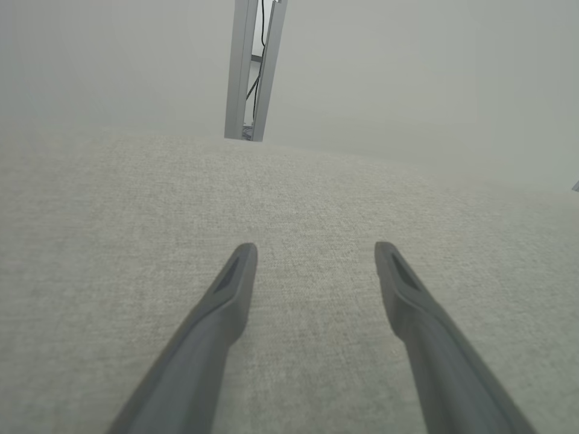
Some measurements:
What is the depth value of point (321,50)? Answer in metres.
It's about 0.495 metres away.
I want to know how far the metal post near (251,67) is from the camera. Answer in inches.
Its depth is about 19.5 inches.
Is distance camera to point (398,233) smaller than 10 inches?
Yes
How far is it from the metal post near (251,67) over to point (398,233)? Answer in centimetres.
Roughly 42.5 centimetres in a straight line.
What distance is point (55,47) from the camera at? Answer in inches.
Around 17.0 inches.
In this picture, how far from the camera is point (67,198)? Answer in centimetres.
About 15.0 centimetres.
